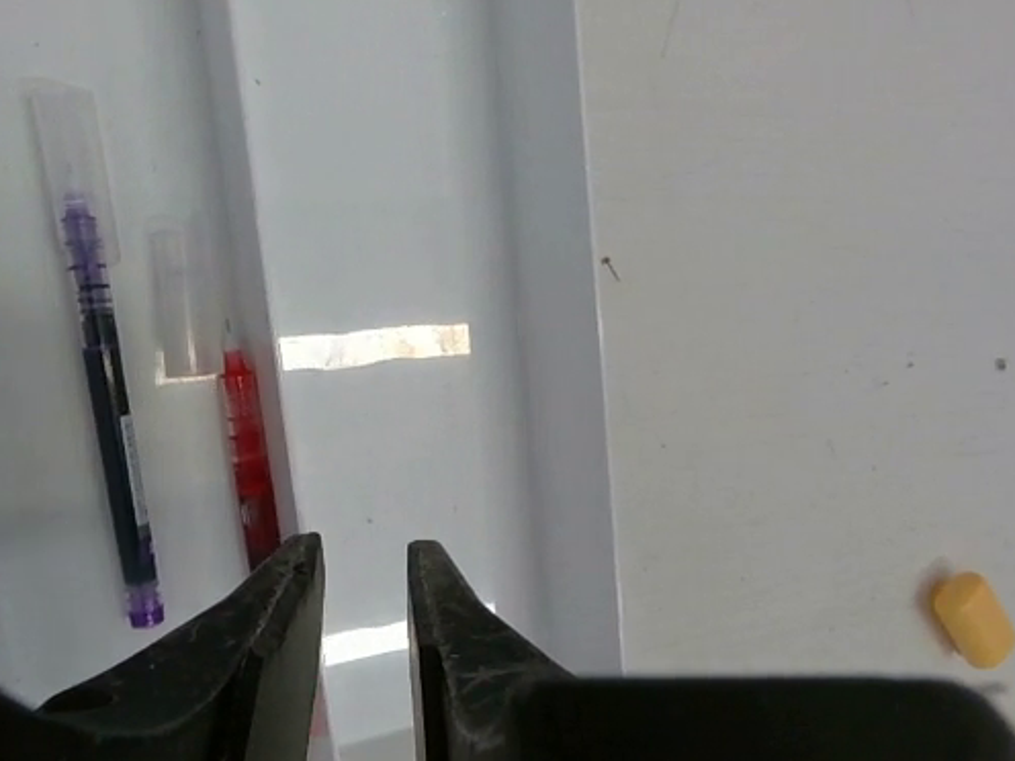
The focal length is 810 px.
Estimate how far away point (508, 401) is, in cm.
25.9
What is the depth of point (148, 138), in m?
0.211
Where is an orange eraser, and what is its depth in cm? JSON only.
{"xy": [964, 602], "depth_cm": 32.9}
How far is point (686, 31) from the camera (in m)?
0.272
